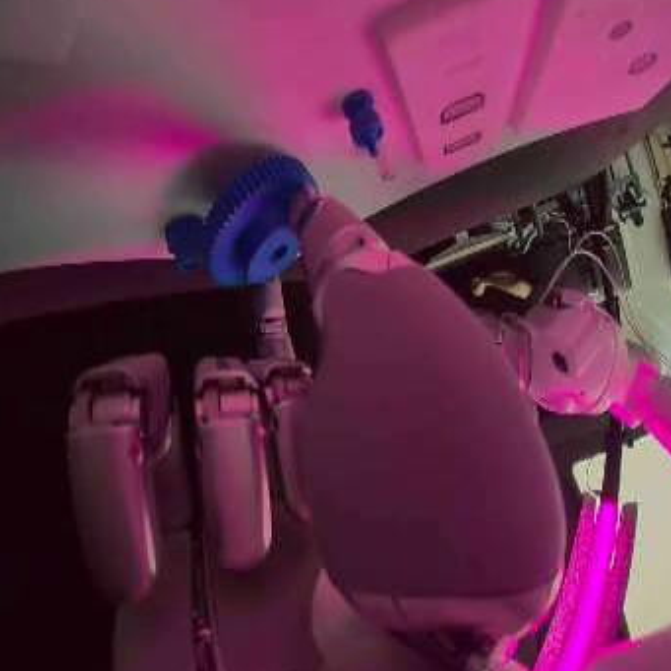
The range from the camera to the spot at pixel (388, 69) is 7.8 cm.
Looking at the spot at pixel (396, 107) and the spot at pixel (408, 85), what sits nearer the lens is the spot at pixel (408, 85).
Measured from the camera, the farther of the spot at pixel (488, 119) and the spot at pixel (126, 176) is the spot at pixel (488, 119).
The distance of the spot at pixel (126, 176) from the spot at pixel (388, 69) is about 10.4 cm.
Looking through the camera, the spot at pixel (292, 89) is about 7.8 cm away.
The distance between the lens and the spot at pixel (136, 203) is 9.4 cm.
